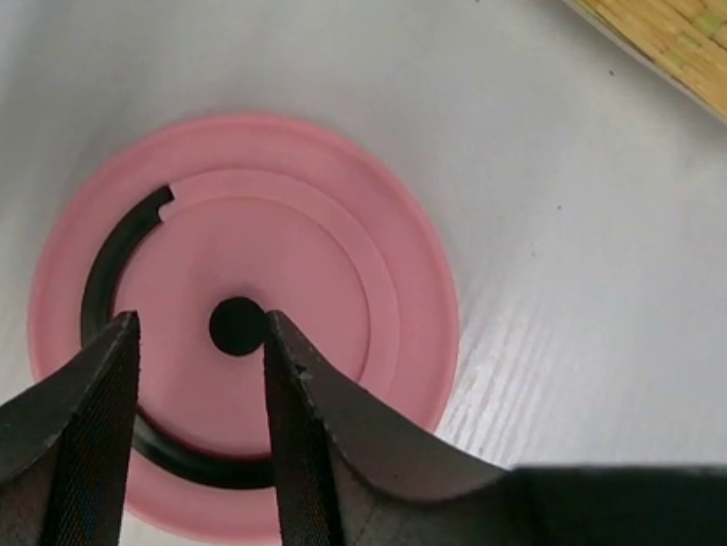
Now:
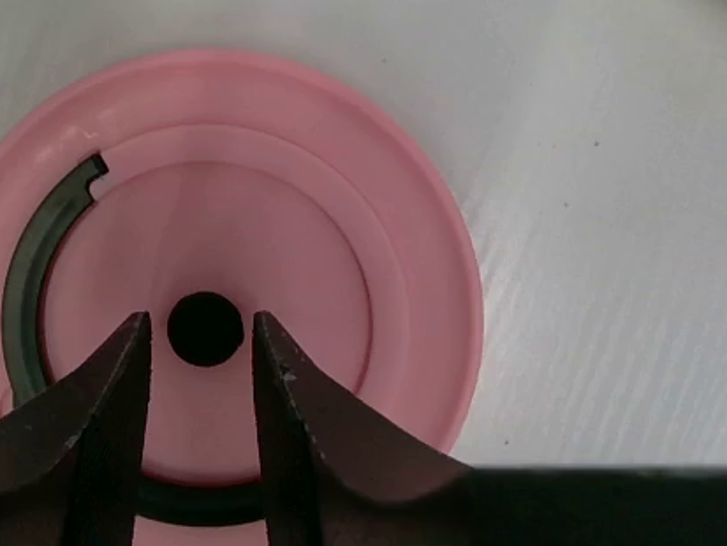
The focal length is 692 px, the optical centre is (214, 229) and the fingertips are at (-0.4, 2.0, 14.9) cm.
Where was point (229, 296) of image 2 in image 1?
[260, 302]
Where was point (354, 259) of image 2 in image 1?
[359, 282]
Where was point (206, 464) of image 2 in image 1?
[229, 438]
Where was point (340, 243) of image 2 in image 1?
[348, 268]
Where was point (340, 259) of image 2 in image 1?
[348, 281]
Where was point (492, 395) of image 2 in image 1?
[466, 402]
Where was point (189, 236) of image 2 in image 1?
[231, 253]
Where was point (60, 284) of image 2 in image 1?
[129, 282]
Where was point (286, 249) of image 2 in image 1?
[306, 269]
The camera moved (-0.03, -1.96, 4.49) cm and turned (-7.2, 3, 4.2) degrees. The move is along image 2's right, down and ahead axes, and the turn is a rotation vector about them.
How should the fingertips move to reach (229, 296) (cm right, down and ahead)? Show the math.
Same point in image 1: (260, 302)
Lens distortion: small
Corrected for the turn = (260, 302) rotated by (7.2, -3, -4.2) degrees = (226, 213)
Parallax in y = 213 - 296 = -83 px
Pixels from centre = 213 - 229 = -16 px
Depth = (focal length * move down - pixels from centre * move ahead) / parallax = (692 * (-1.96) - (-16) * 4.49) / (-83) = (-1356.32 - (-71.84)) / (-83) = -1284.48 / (-83) = 15.5 cm
Right of the camera = (x - centre x) * depth / focal length = (229 - 214) * 15.5 / 692 = 0.3 cm
Down from the camera = (y - centre y) * depth / focal length = (296 - 229) * 15.5 / 692 = 1.5 cm
Offset = (right, down, depth) - fingertips = (0.3, 1.5, 15.5) - (-0.4, 2.0, 14.9) = (0.7, -0.5, 0.6) cm
Would the fingertips close on that exact spot? maybe
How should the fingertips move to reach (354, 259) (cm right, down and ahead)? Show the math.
Same point in image 1: (359, 282)
Lens distortion: small
Corrected for the turn = (359, 282) rotated by (7.2, -3, -4.2) degrees = (322, 186)
Parallax in y = 186 - 259 = -73 px
Pixels from centre = 186 - 229 = -43 px
Depth = (focal length * move down - pixels from centre * move ahead) / parallax = (692 * (-1.96) - (-43) * 4.49) / (-73) = (-1356.32 - (-193.07)) / (-73) = -1163.25 / (-73) = 15.9 cm
Right of the camera = (x - centre x) * depth / focal length = (354 - 214) * 15.9 / 692 = 3.2 cm
Down from the camera = (y - centre y) * depth / focal length = (259 - 229) * 15.9 / 692 = 0.7 cm
Offset = (right, down, depth) - fingertips = (3.2, 0.7, 15.9) - (-0.4, 2.0, 14.9) = (3.6, -1.3, 1.0) cm
Would the fingertips close on that exact spot? no
